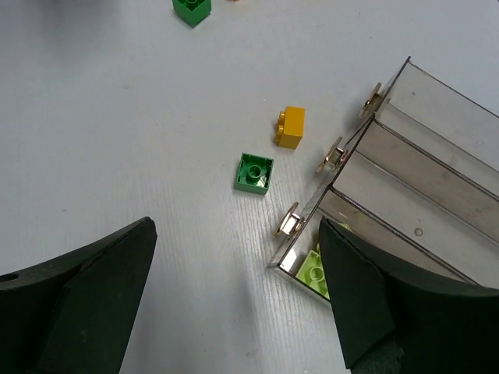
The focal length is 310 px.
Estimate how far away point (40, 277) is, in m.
0.075
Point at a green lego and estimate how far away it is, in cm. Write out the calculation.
Position in the image: (255, 167)
Edges: (250, 192), (257, 156)
Size in pixels = √((257 − 250)² + (192 − 156)²) = 37 px
Real size ≈ 3.6 cm
Distance from the camera = focal length × real size ÷ size in pixels = 310 × 3.6 ÷ 37 = 30.2 cm
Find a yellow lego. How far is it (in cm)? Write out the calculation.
Position in the image: (291, 120)
Edges: (287, 147), (292, 107)
Size in pixels = √((292 − 287)² + (147 − 107)²) = 40 px
Real size ≈ 4.1 cm
Distance from the camera = focal length × real size ÷ size in pixels = 310 × 4.1 ÷ 40 = 31.8 cm
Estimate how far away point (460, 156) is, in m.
0.339
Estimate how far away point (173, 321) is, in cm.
27.3
